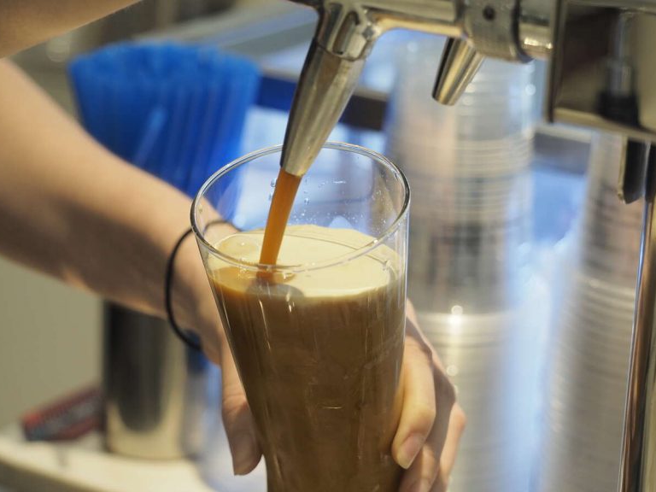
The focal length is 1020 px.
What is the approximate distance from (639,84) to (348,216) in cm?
20

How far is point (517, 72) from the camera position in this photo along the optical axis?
769mm

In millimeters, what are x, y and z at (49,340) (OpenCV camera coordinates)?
(-652, 221, 2376)

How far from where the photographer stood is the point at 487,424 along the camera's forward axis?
0.70 metres

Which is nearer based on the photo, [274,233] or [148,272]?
[274,233]

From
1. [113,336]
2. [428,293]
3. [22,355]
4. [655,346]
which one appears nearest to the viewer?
[655,346]

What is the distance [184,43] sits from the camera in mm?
1327

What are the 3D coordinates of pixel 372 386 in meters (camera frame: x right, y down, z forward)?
(0.02, 0.06, 0.47)

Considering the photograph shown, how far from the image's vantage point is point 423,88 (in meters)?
0.78

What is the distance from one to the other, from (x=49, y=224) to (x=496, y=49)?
21.8 inches

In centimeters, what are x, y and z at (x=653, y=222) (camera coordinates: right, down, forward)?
(12, -1, 40)

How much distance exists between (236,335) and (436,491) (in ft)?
0.50

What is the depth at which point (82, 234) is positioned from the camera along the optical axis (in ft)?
2.65

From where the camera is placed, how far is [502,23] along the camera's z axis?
0.34m

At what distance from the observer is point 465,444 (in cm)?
67

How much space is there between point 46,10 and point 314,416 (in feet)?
0.71

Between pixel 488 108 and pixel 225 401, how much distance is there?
0.32 metres

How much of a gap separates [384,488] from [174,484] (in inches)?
16.2

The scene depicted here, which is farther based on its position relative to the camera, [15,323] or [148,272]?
[15,323]

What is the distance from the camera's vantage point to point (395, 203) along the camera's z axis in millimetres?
477

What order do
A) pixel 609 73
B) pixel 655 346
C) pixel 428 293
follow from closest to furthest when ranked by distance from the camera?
pixel 609 73 < pixel 655 346 < pixel 428 293

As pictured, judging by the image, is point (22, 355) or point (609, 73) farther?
point (22, 355)

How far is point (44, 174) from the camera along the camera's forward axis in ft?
2.66
